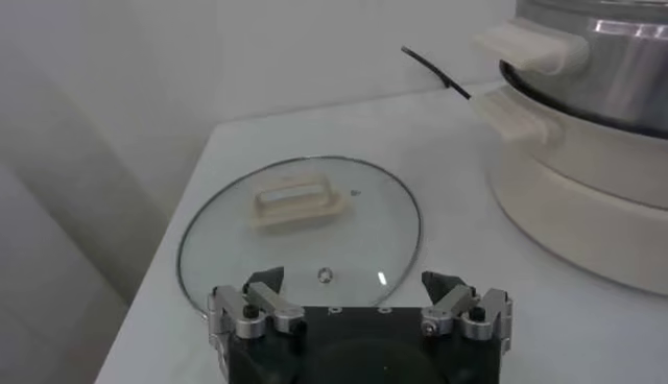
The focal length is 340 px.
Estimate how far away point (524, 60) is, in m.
0.229
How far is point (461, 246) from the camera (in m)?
0.351
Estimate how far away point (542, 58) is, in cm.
22.7
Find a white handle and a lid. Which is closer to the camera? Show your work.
White handle: pixel (548, 51), depth ≈ 22.7 cm
Lid: pixel (318, 216), depth ≈ 40.7 cm
Depths: 22.7 < 40.7
Answer: white handle
